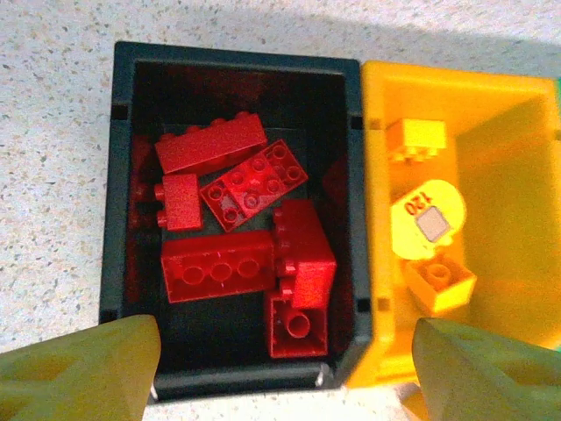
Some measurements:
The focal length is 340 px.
[request] Which of pixel (521, 259) and the black bin at (118, 219) is at the front, depth-wise?
[reply] the black bin at (118, 219)
[request] How much is the distance from the yellow-orange bin at (517, 219) to the black bin at (118, 219)?
[reply] around 22.7 centimeters
[request] Has the yellow-orange bin at (517, 219) got more than 9 centimeters of space between it and the camera?
[reply] yep
